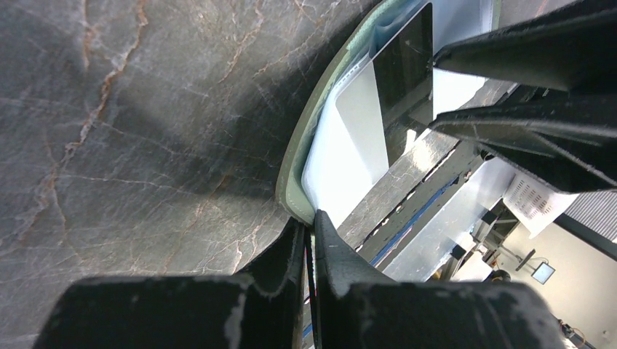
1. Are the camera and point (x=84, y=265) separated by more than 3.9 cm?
Yes.
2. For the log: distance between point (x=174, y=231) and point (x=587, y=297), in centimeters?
~495.8 cm.
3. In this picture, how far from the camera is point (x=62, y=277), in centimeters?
~9.5 cm.
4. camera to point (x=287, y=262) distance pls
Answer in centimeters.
~8.4 cm.
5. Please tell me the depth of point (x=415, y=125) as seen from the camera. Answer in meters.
~0.174 m.
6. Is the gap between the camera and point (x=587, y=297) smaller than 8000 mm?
Yes.
